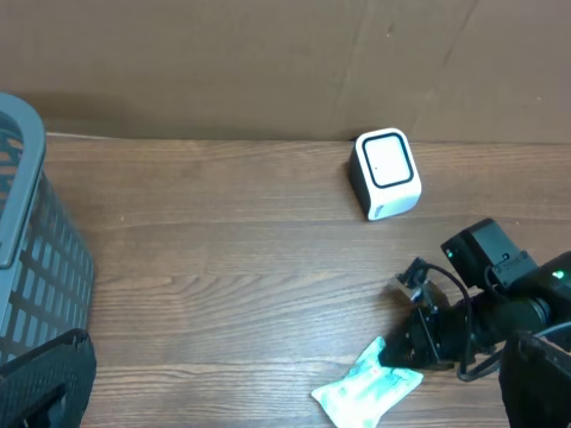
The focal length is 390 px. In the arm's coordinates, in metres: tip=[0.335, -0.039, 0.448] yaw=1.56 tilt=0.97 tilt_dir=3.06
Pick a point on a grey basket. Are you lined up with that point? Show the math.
Grey basket: pixel (1, 262)
Where the gripper would land if lowered vertically: (252, 413)
Offset right in the image ≈ -0.202 m
Offset up in the image ≈ 0.091 m
Image right, in the arm's axes = (cos(yaw), sin(yaw)) = (cos(1.56), sin(1.56)) = (0.011, 1.000)
Image up, in the arm's axes = (-sin(yaw), cos(yaw)) = (-1.000, 0.011)
Move = offset right × image right + offset up × image up = -0.202 × (0.011, 1.000) + 0.091 × (-1.000, 0.011) = (-0.093, -0.201) m
New position = tip + move = (0.335, -0.039) + (-0.093, -0.201) = (0.242, -0.240) m
Length of the move = √((-0.093)² + (-0.201)²) = 0.221 m
Lined up (within 0.02 m)? 0.221 ≥ 0.02, so no
